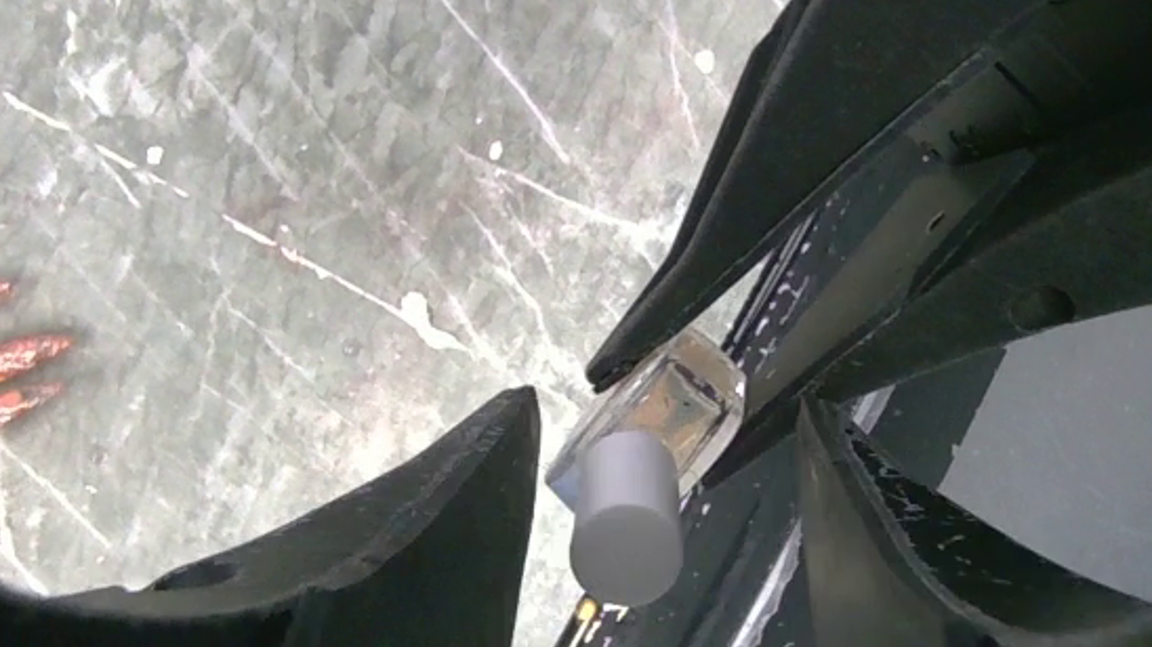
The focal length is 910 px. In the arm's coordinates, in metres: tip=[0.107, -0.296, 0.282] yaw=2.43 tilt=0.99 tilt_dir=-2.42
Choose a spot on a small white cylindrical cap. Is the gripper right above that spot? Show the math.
Small white cylindrical cap: pixel (627, 549)
Going straight down, the gripper lands at: (573, 392)
Error right in the picture: about -0.011 m, ignoring height (the point only appears right of the landing spot because of the viewpoint)
Error up in the picture: about -0.018 m
Picture right, in the arm's axes = (cos(yaw), sin(yaw)) = (cos(2.43), sin(2.43)) = (-0.757, 0.653)
Picture up, in the arm's axes = (-sin(yaw), cos(yaw)) = (-0.653, -0.757)
Move = error right * picture right + error up * picture up = -0.011 * (-0.757, 0.653) + (-0.018) * (-0.653, -0.757) = (0.020, 0.006) m
Target = tip + move = (0.107, -0.296) + (0.020, 0.006) = (0.127, -0.290) m
Distance to move = sqrt(0.020^2 + 0.006^2) = 0.021 m
Lined up (within 0.02 m)? 0.021 >= 0.02, so no
